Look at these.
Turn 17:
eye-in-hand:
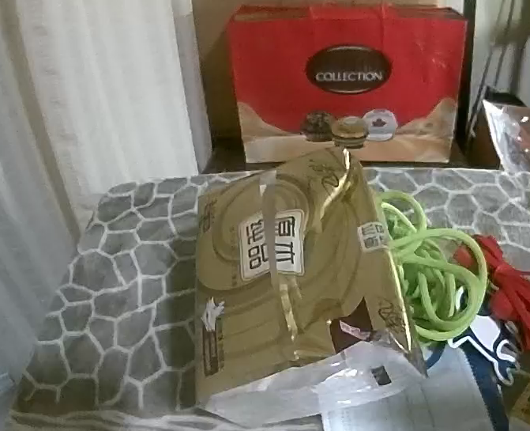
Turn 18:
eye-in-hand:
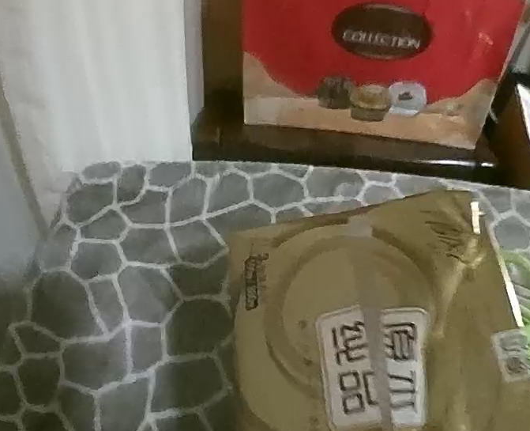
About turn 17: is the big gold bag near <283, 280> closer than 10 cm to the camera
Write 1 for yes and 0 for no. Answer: 0
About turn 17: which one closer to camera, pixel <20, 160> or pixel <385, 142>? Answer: pixel <20, 160>
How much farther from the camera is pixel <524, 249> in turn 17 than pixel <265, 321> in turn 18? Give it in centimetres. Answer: 15.5
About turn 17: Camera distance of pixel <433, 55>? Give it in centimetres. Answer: 63.0
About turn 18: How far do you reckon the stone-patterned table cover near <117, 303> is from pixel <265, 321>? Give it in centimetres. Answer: 11.1
